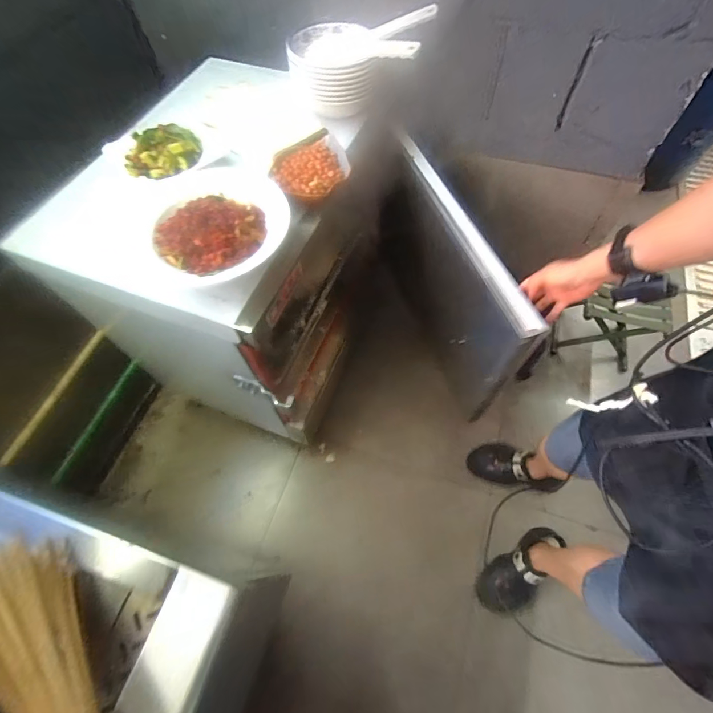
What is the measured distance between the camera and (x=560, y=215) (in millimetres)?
1090

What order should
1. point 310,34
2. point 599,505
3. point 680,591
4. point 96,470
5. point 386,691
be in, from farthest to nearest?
point 96,470 → point 599,505 → point 386,691 → point 310,34 → point 680,591

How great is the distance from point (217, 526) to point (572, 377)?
4.316ft

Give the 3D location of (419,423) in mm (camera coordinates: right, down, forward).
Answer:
(216, 229, 1308)

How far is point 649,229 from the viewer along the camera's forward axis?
479mm

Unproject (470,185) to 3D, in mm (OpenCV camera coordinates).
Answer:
(314, -469, 1050)

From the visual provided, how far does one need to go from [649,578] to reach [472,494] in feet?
2.340

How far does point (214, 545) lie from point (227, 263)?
0.913m

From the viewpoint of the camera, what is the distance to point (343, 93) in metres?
0.757

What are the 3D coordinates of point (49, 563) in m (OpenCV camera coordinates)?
(-0.325, 0.219, 0.405)

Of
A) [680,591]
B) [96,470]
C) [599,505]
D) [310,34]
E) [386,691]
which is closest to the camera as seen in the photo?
[680,591]

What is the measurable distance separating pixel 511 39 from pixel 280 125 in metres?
0.544

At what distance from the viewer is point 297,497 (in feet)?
3.907

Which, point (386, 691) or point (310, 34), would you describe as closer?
point (310, 34)

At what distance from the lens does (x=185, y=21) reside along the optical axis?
1.039 m

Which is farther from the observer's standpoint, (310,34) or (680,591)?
(310,34)

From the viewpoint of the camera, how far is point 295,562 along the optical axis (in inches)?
44.13

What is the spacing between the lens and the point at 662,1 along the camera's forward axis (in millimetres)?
720

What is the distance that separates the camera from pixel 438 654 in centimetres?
105.8

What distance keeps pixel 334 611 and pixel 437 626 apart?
0.297 meters

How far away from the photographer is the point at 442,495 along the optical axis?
121.2 centimetres

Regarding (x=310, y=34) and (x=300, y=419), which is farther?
(x=300, y=419)

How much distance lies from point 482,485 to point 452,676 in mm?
507
